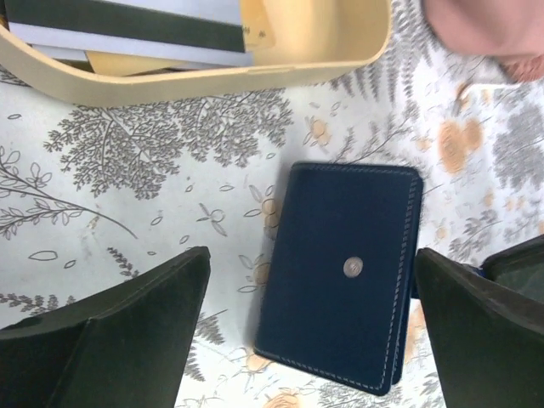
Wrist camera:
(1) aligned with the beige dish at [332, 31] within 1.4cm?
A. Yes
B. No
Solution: B. No
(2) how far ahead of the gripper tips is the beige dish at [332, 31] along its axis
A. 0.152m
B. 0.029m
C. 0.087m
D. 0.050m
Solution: A. 0.152m
